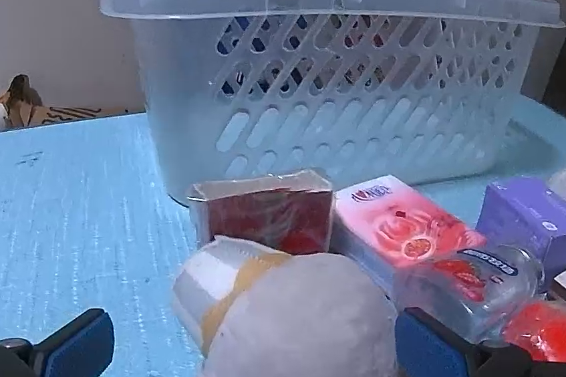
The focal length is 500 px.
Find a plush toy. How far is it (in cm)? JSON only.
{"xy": [300, 369], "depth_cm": 12.9}
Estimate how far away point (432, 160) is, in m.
0.299
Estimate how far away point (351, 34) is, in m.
0.230
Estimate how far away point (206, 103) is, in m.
0.237
